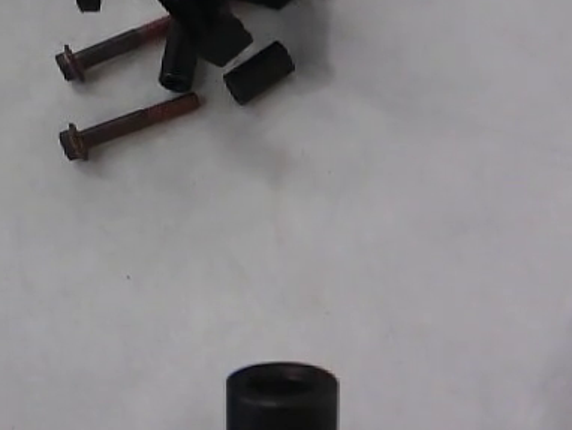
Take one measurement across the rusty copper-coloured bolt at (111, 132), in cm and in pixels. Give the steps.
True size ≈ 6.8 cm
Opposite edges: (62, 145), (189, 113)
Size in the image = √((189 − 62)² + (145 − 113)²) = 131 px
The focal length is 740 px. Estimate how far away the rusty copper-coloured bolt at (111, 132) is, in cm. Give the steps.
Distance from the camera = focal length × true size ÷ size in the image = 740 × 6.8 ÷ 131 = 38.4 cm
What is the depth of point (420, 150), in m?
0.375
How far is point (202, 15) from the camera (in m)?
0.323
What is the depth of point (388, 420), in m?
0.342
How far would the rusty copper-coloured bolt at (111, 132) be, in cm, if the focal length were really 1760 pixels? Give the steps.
Distance from the camera = focal length × true size ÷ size in the image = 1760 × 6.8 ÷ 131 = 91.4 cm
